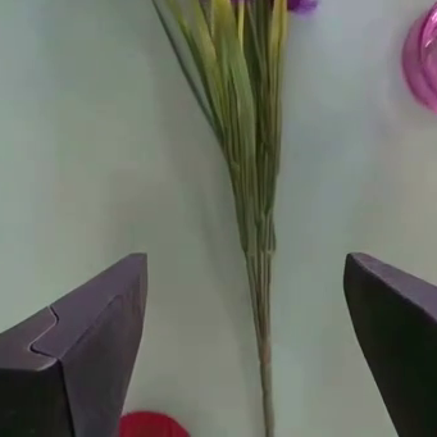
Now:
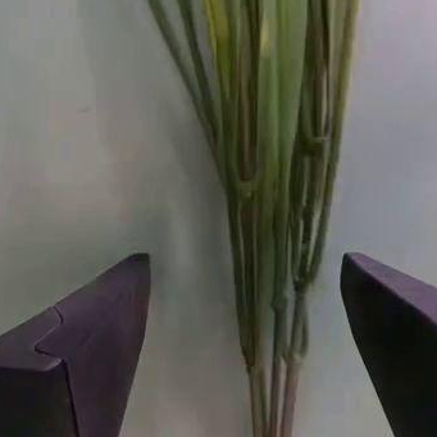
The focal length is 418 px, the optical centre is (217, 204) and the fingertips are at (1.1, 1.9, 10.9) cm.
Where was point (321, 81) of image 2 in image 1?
[267, 106]
